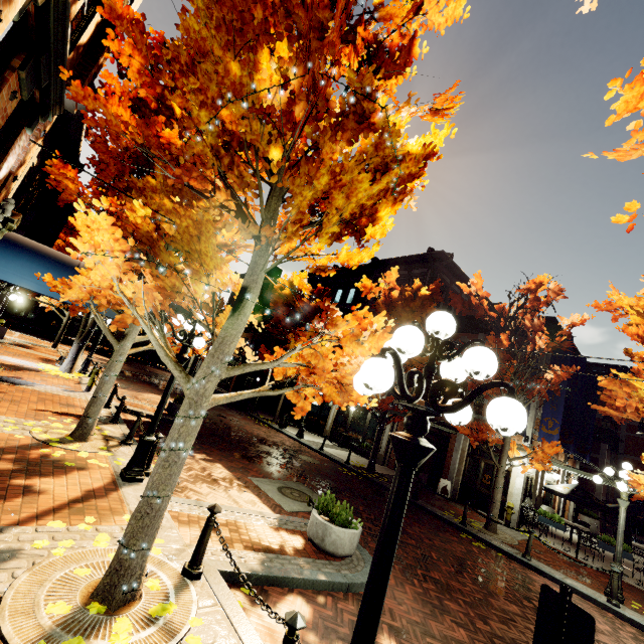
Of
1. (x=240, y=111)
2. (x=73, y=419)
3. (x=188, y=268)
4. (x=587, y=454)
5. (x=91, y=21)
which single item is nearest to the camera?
(x=240, y=111)

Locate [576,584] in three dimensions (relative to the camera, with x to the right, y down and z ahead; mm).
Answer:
(7200, 7428, 9125)

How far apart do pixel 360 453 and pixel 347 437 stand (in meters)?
1.52

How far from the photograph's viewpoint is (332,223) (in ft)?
14.8

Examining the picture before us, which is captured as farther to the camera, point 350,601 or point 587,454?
point 587,454

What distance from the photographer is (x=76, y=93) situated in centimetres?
416

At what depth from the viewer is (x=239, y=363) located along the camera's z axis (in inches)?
1400

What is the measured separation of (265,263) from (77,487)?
5.13 metres

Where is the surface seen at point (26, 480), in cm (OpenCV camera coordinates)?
(-482, 258, 525)

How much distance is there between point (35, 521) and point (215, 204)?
4.95 m

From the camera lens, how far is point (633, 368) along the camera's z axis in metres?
10.1

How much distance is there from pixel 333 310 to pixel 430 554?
776 cm

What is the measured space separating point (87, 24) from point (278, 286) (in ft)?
57.7

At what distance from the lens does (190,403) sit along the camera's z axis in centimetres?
382

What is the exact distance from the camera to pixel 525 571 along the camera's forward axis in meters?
9.30

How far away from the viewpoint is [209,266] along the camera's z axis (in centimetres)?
501

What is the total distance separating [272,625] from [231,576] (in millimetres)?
874

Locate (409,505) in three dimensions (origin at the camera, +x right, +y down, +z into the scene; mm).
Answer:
(3354, 7075, 12406)

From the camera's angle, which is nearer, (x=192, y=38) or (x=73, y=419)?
(x=192, y=38)

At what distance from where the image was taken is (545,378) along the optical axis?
471 inches

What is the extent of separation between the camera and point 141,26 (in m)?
3.80

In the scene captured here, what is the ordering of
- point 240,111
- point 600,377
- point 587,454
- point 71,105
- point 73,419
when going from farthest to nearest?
point 587,454 → point 600,377 → point 73,419 → point 71,105 → point 240,111

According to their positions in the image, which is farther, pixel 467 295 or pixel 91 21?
pixel 467 295
